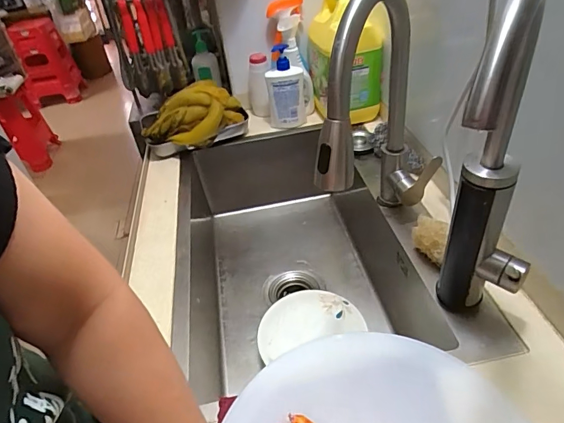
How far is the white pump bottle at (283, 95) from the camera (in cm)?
100.2
